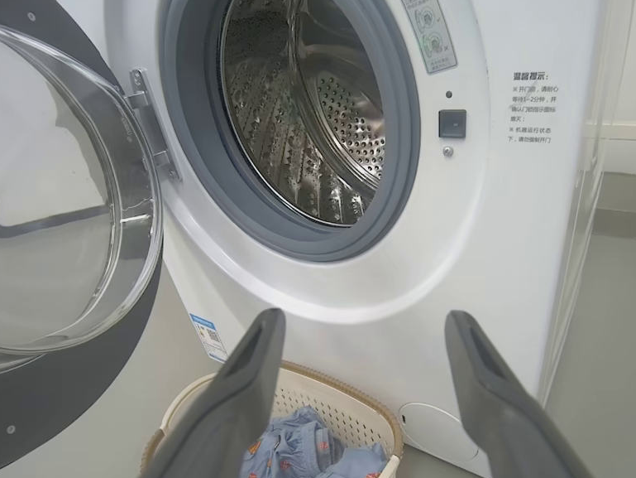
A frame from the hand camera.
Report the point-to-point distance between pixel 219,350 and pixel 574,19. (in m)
0.703 metres
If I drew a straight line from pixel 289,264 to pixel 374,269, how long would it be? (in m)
0.134 metres
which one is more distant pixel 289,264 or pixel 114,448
pixel 114,448
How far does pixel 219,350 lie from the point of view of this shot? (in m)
0.759 metres
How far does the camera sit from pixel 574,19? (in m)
0.245 metres
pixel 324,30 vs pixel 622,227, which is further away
pixel 622,227
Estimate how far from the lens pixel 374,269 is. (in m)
0.456 metres
